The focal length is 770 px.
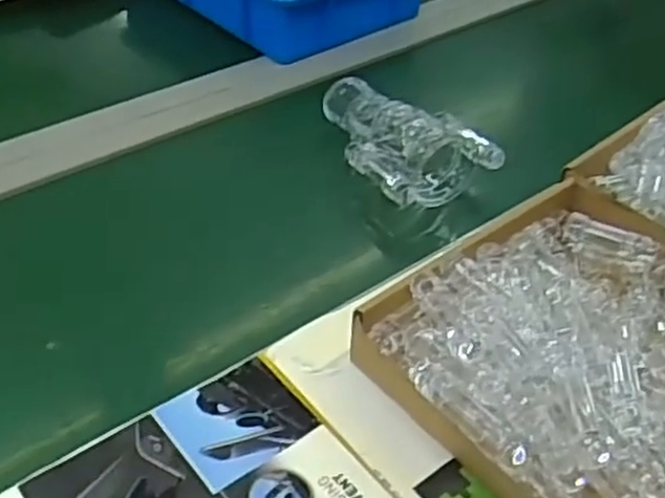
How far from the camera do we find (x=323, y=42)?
3.131 ft

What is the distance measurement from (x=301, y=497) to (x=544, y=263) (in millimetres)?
261

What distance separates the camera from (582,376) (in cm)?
49.5

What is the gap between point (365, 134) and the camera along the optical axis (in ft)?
2.531

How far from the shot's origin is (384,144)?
2.452 ft

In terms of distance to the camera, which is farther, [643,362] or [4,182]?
[4,182]

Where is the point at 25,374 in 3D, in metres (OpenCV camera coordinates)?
(-0.358, 0.147, 0.904)

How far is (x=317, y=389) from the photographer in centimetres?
56.3

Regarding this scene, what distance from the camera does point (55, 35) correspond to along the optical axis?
1038 mm

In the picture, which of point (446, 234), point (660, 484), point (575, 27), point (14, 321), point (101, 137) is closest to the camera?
point (660, 484)

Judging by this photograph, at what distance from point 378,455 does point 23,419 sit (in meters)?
0.555

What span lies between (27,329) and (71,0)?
1.511 ft

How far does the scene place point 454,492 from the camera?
1.653ft

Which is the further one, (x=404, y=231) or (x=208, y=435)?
(x=404, y=231)

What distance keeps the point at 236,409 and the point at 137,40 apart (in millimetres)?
745

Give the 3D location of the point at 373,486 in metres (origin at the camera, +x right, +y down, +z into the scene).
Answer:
(0.028, 0.157, 0.506)

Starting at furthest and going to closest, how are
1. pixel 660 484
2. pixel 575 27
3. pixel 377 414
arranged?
pixel 575 27 → pixel 377 414 → pixel 660 484

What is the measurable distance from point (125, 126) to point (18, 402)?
1.154ft

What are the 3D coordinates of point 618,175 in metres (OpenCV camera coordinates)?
(0.272, -0.070, 0.720)

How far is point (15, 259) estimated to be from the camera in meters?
0.890

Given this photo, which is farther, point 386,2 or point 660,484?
point 386,2

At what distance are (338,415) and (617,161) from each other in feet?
1.297

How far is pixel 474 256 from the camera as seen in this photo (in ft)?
1.932
